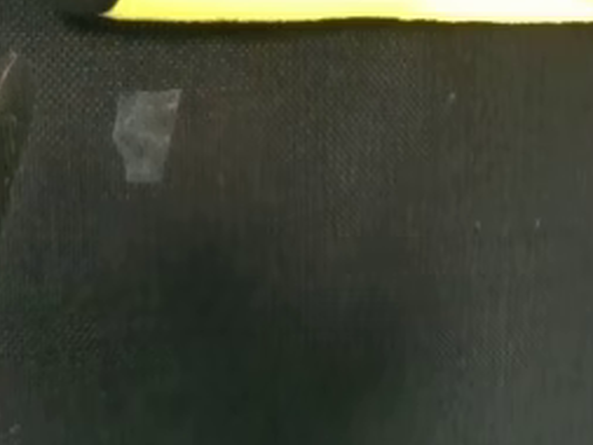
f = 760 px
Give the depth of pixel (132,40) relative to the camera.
Roughly 20.5 centimeters
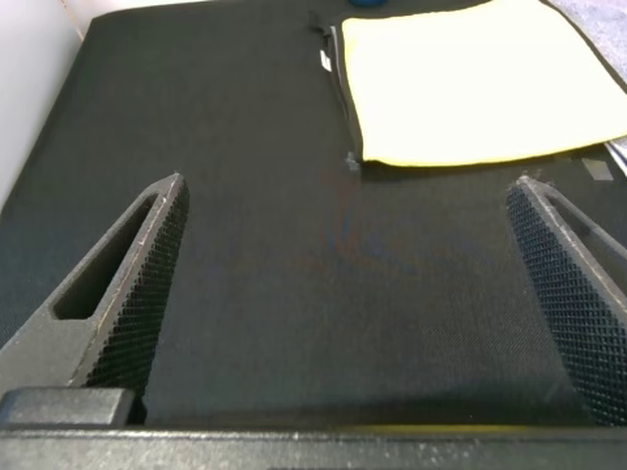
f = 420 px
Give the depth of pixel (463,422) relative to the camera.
Roughly 28.3 centimeters
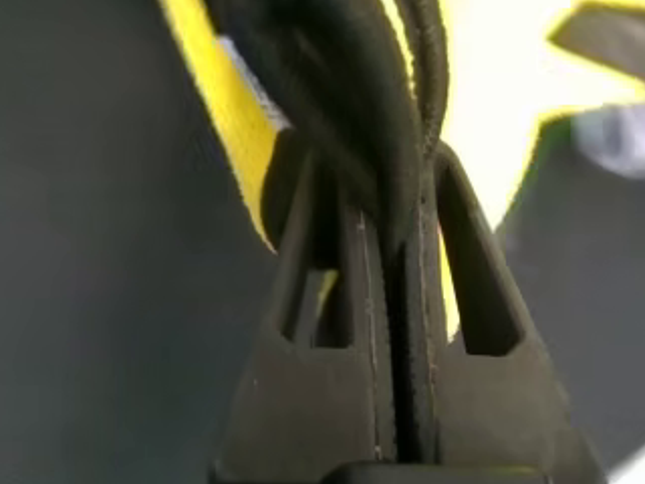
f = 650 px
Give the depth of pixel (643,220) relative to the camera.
Roughly 35.1 centimeters
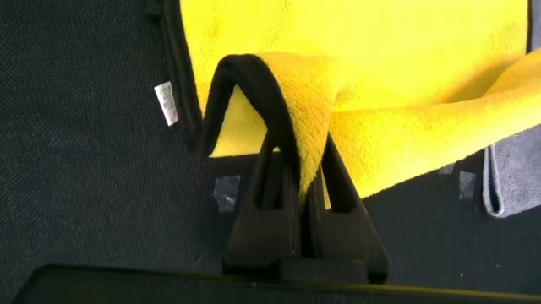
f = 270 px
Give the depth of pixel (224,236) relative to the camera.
Roughly 19.6 centimeters
